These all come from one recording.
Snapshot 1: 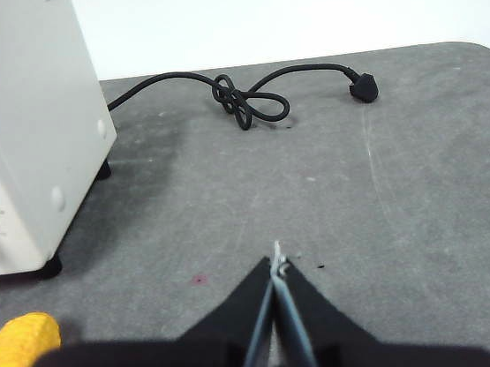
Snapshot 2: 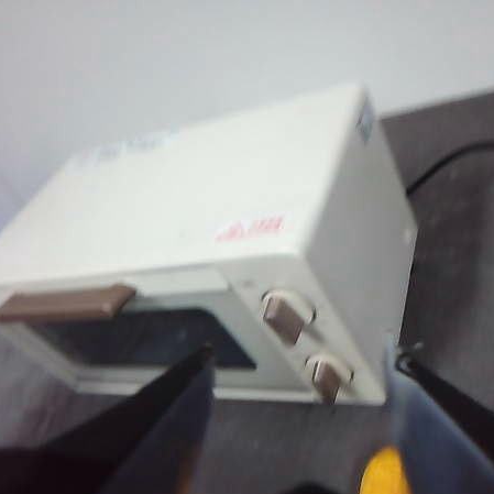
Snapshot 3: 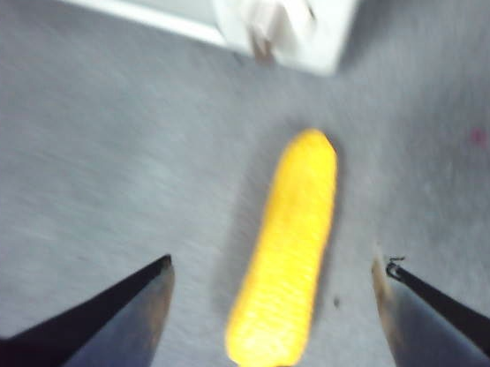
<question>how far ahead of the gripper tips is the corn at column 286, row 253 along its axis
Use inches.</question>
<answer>2.6</answer>
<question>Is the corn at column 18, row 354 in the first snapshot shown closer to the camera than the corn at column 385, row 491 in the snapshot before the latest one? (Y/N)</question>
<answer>Y</answer>
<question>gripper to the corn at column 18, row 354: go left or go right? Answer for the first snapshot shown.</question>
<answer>left</answer>
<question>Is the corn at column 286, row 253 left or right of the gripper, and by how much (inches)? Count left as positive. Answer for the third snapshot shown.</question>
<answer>-0.2</answer>
